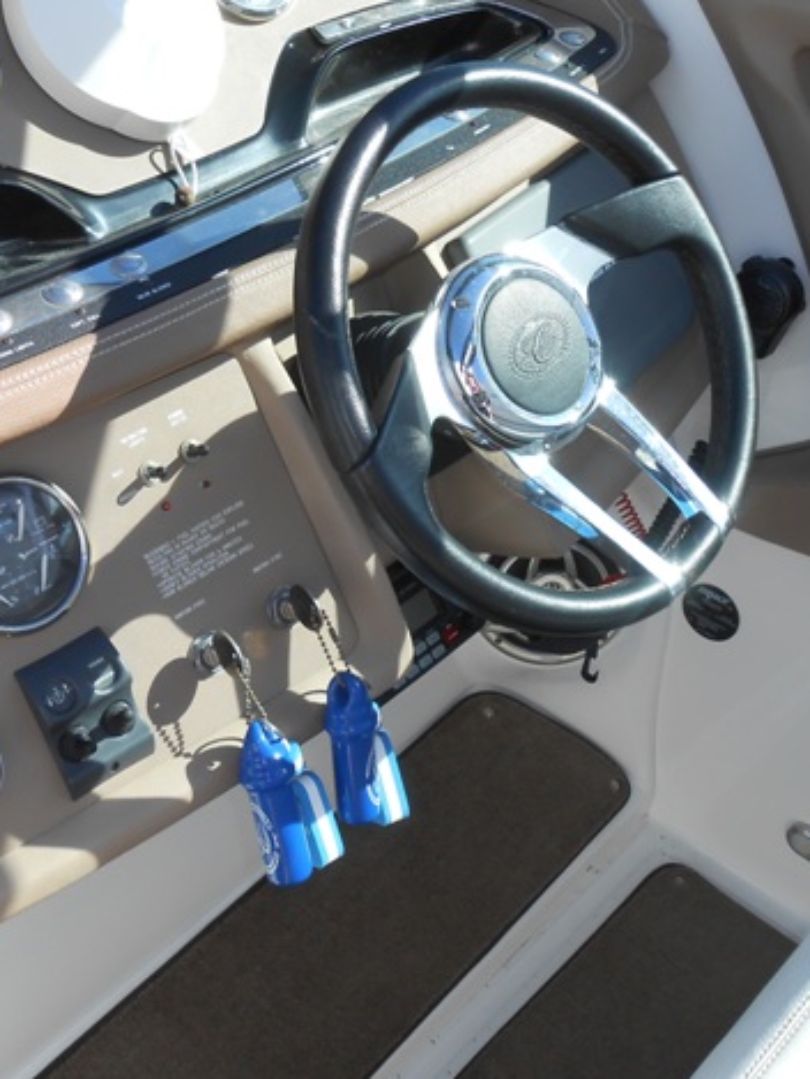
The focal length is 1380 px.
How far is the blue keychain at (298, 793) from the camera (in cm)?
92.5
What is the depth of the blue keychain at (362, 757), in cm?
96.5
